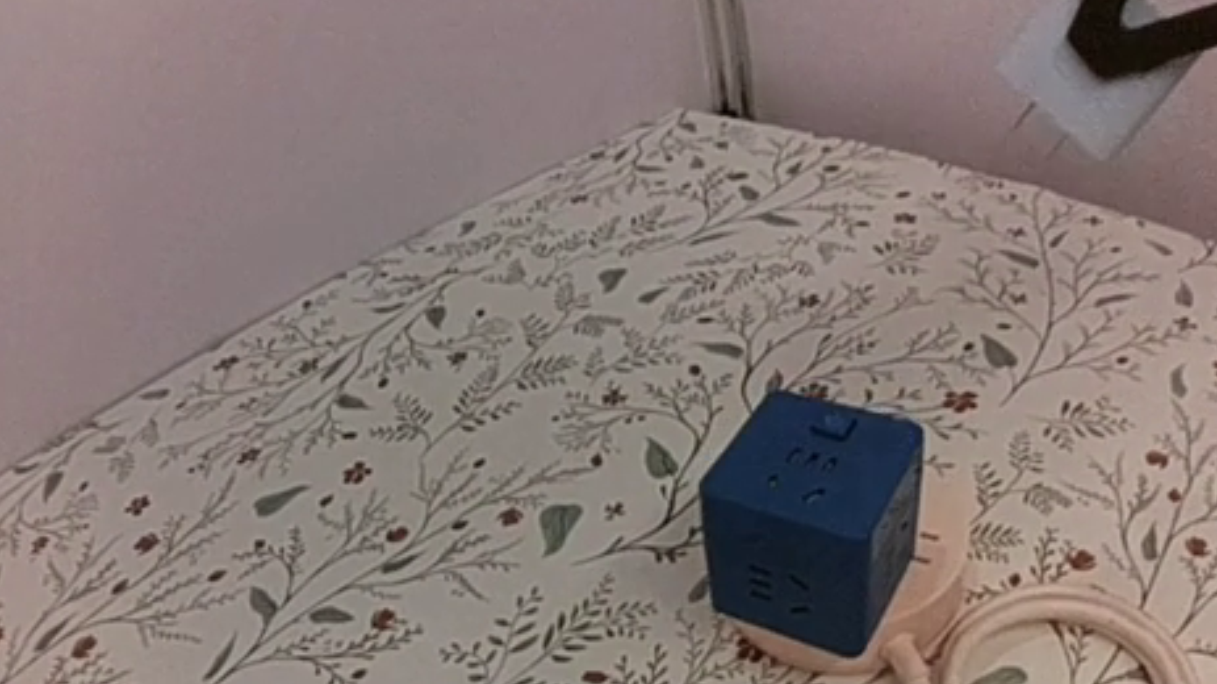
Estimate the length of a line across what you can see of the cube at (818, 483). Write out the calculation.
Real span ≈ 7.9 cm
Endpoints: (769, 626), (845, 405)
Span in the image = √((845 − 769)² + (626 − 405)²) = 234 px
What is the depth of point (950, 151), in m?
0.700
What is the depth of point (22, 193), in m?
0.500
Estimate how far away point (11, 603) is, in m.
0.437
